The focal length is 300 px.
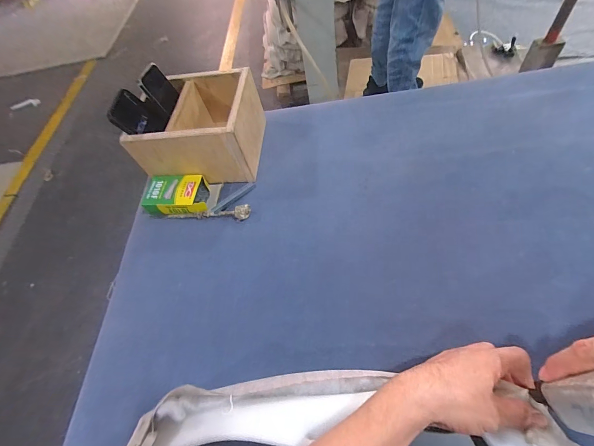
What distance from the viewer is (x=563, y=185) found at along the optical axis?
50.1 cm

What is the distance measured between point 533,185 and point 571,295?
0.188m

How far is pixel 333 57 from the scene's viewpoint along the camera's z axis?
1078mm

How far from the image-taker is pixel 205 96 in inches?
24.97

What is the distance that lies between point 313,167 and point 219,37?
2.123m

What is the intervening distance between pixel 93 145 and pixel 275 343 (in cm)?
177.3

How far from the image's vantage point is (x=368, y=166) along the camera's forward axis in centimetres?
58.2

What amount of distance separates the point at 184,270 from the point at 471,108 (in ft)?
2.108

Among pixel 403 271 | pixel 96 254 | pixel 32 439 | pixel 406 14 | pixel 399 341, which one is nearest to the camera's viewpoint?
pixel 399 341

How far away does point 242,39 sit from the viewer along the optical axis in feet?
7.032

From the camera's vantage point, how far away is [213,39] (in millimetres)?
2232

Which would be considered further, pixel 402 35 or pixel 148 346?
pixel 402 35

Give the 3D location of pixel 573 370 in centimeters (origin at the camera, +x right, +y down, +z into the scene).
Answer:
(22.5, 12.0, 24.7)

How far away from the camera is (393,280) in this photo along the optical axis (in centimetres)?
45.8

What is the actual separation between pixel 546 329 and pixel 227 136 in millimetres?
540

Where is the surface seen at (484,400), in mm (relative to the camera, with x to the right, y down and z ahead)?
(173, 164, 279)

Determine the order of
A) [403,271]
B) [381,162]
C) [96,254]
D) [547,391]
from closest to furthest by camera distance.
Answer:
[547,391], [403,271], [381,162], [96,254]

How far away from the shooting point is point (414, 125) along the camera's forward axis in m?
0.625

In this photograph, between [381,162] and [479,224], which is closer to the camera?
[479,224]

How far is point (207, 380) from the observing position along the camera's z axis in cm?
43.3

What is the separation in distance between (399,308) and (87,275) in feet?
6.033

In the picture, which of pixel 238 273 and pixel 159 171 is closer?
pixel 238 273

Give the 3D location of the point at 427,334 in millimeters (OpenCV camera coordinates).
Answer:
(180, 153, 415)
